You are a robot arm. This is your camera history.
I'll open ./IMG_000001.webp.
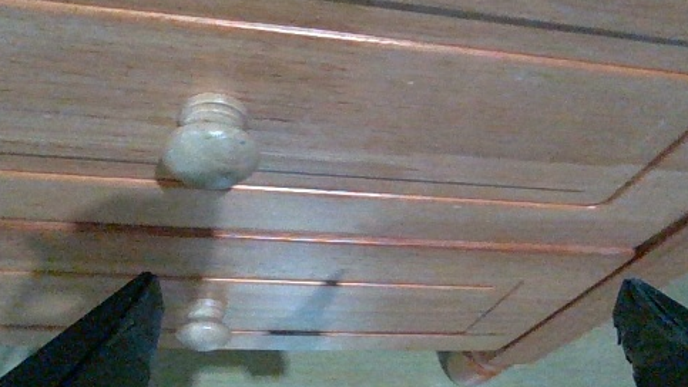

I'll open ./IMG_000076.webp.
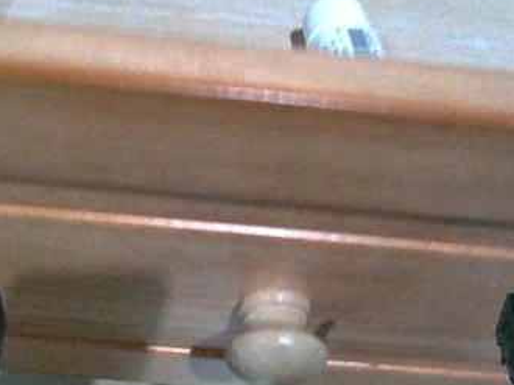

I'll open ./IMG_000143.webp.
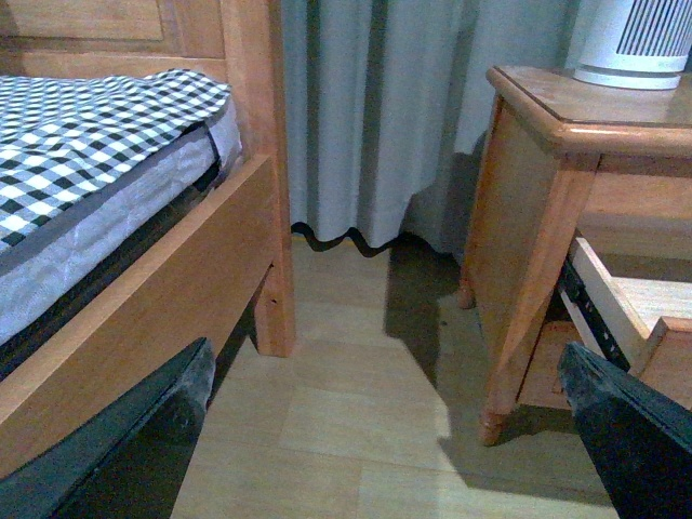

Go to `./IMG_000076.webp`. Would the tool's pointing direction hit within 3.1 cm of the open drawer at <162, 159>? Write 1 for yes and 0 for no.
1
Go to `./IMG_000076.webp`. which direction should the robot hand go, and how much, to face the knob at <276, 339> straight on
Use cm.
right 1.1 cm; down 3.5 cm
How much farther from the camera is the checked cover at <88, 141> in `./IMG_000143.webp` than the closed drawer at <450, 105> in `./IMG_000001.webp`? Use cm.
16.8 cm
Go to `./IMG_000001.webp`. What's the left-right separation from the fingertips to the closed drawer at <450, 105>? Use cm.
right 2.1 cm
